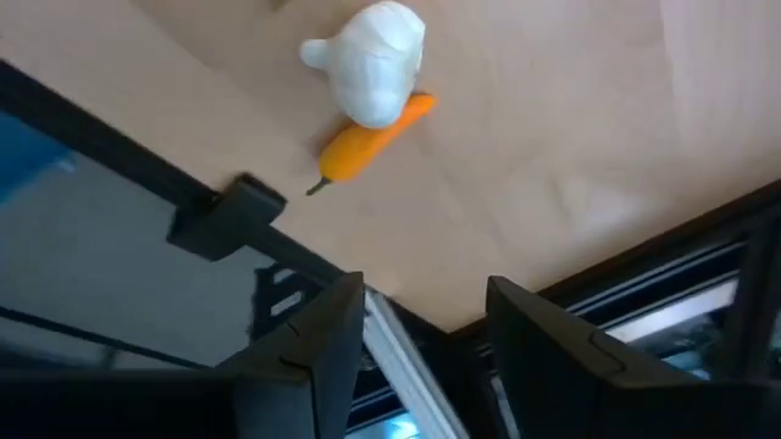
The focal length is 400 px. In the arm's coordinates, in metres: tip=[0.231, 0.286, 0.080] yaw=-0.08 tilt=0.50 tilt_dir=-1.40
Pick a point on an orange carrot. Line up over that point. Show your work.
Orange carrot: pixel (366, 144)
Spot straight below the gripper: (395, 136)
Offset right in the picture ≈ -0.012 m
Offset up in the picture ≈ -0.002 m
Picture right, in the arm's axes = (cos(yaw), sin(yaw)) = (cos(-0.08), sin(-0.08)) = (0.997, -0.080)
Picture up, in the arm's axes = (-sin(yaw), cos(yaw)) = (0.080, 0.997)
Move = offset right * picture right + offset up * picture up = -0.012 * (0.997, -0.080) + (-0.002) * (0.080, 0.997) = (-0.012, -0.001) m
Target = tip + move = (0.231, 0.286) + (-0.012, -0.001) = (0.219, 0.285) m
Length of the move = sqrt((-0.012)^2 + (-0.001)^2) = 0.012 m
Lined up to begin with (within 0.02 m)? 0.012 < 0.02, so yes
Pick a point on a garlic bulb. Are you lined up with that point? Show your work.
Garlic bulb: pixel (370, 55)
Spot straight below the gripper: (395, 136)
Offset right in the picture ≈ -0.010 m
Offset up in the picture ≈ 0.038 m
Picture right, in the arm's axes = (cos(yaw), sin(yaw)) = (cos(-0.08), sin(-0.08)) = (0.997, -0.080)
Picture up, in the arm's axes = (-sin(yaw), cos(yaw)) = (0.080, 0.997)
Move = offset right * picture right + offset up * picture up = -0.010 * (0.997, -0.080) + 0.038 * (0.080, 0.997) = (-0.007, 0.039) m
Target = tip + move = (0.231, 0.286) + (-0.007, 0.039) = (0.224, 0.325) m
Length of the move = sqrt((-0.007)^2 + 0.039^2) = 0.040 m
Lined up (within 0.02 m)? 0.040 >= 0.02, so no
